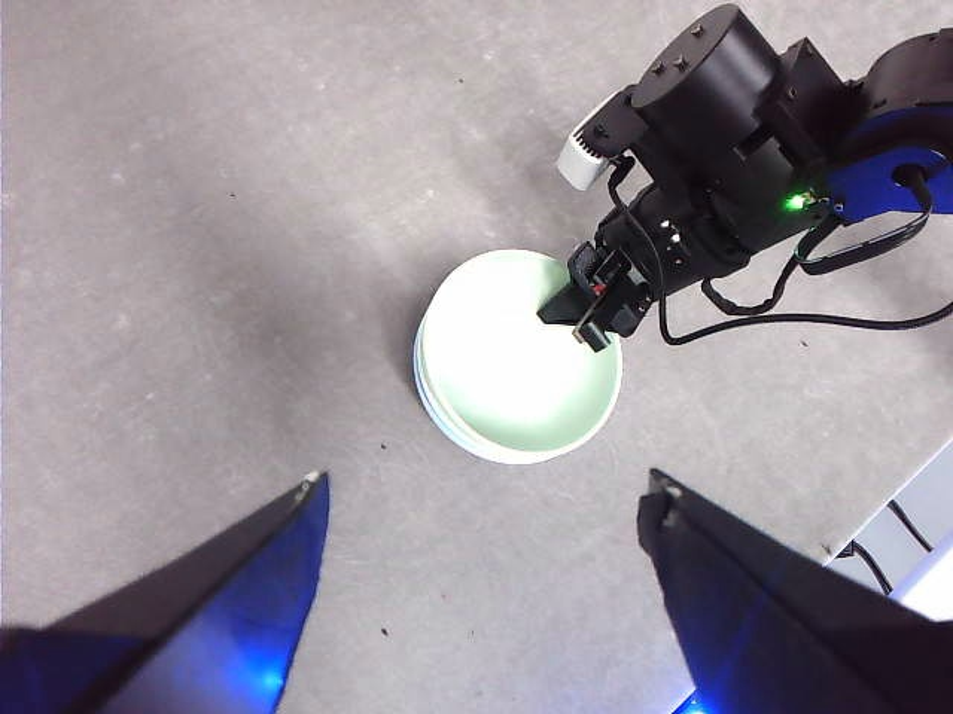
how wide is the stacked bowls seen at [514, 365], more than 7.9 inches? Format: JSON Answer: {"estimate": false}
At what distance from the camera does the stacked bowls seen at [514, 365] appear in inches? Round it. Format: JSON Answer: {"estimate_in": 18}
